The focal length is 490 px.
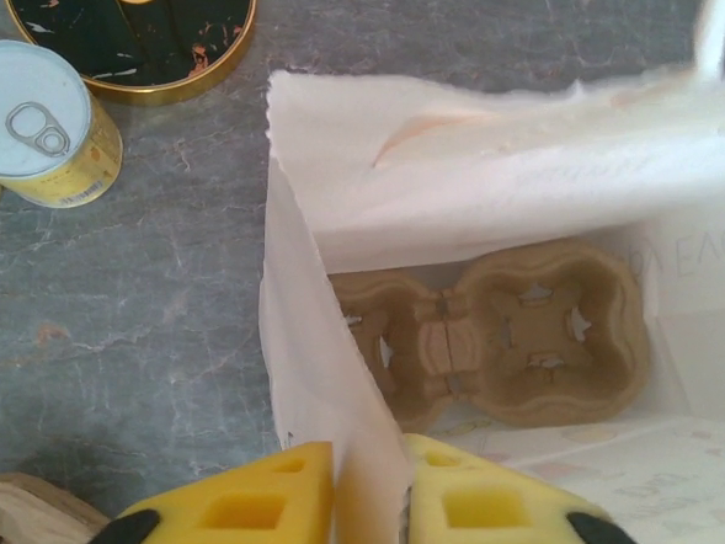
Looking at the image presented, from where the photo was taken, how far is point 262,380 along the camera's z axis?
1.036 feet

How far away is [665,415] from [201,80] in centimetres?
33.9

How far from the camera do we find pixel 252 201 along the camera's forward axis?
0.330 m

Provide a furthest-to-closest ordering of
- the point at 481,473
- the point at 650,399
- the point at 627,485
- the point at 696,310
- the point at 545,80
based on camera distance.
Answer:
the point at 545,80 > the point at 650,399 > the point at 696,310 > the point at 627,485 > the point at 481,473

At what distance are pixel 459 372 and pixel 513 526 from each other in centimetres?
18.3

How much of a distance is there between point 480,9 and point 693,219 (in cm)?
25.0

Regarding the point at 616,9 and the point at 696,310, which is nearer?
the point at 696,310

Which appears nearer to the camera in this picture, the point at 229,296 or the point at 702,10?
the point at 229,296

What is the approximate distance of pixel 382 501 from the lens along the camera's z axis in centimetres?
7.0

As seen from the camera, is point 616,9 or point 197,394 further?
point 616,9

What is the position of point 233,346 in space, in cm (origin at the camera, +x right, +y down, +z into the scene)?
(-8.5, 4.9, 31.5)

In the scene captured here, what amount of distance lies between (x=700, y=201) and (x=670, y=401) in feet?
0.342

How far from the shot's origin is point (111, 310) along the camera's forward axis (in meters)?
0.303

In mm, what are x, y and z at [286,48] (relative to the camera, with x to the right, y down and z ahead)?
(-55, -161, 350)

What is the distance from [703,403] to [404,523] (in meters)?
0.233

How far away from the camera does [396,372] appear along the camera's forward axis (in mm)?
265

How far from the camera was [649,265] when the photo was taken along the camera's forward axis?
25.3 cm

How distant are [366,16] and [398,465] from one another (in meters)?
0.369

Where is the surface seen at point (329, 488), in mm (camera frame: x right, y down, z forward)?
(-5, 35, 78)

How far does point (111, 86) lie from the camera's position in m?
0.303

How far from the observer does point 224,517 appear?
6.9 cm

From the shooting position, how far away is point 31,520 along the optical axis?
0.741ft

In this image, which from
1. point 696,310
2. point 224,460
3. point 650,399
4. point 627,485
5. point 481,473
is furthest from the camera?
point 224,460
